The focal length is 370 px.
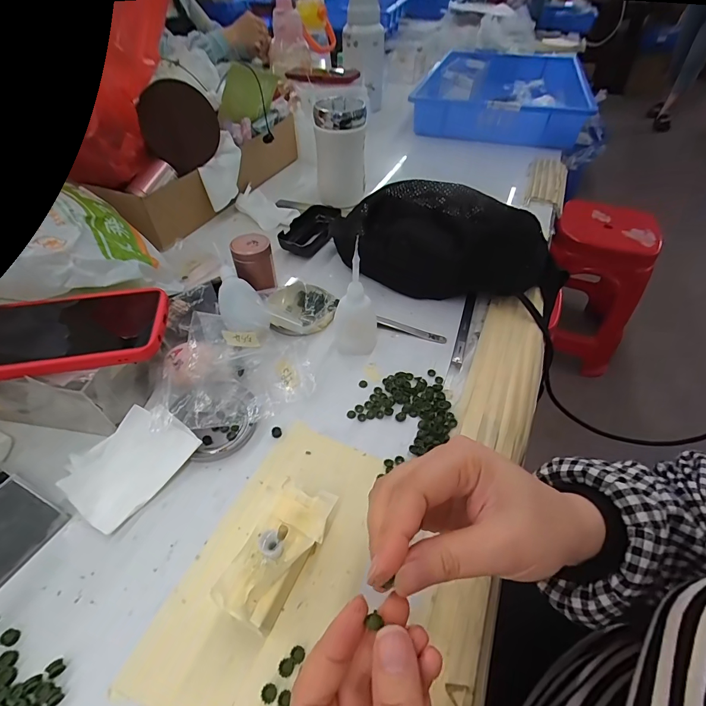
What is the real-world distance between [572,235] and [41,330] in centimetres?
129.5

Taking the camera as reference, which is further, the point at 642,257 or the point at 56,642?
the point at 642,257

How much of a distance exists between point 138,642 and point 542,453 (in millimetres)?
1310

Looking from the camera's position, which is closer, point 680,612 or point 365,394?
point 680,612

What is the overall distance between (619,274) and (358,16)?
1.01m

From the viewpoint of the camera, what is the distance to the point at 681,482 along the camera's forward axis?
0.29 metres

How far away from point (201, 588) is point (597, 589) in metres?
0.25

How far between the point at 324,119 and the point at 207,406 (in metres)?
0.44

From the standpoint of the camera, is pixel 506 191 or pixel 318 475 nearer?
pixel 318 475

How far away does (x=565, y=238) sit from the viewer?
1.13 meters

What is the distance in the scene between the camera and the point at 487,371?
1.231 ft

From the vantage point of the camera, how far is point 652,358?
4.150 ft

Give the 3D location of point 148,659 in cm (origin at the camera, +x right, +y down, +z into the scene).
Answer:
(-12.5, 18.7, 22.8)

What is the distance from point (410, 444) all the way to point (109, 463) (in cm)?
24.8

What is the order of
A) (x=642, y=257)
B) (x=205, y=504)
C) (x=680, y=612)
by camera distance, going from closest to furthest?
(x=680, y=612), (x=205, y=504), (x=642, y=257)

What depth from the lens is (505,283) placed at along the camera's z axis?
434 mm

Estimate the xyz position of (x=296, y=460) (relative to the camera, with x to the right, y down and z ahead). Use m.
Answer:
(-0.047, 0.091, 0.315)

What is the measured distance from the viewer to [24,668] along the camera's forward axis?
0.22 meters

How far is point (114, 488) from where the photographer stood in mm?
290

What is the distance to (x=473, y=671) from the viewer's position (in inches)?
8.83

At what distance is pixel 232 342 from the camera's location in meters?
0.35

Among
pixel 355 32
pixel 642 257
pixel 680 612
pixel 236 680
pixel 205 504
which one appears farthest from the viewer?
pixel 642 257

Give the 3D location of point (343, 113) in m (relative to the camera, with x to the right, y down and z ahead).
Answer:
(-0.014, -0.330, 0.513)
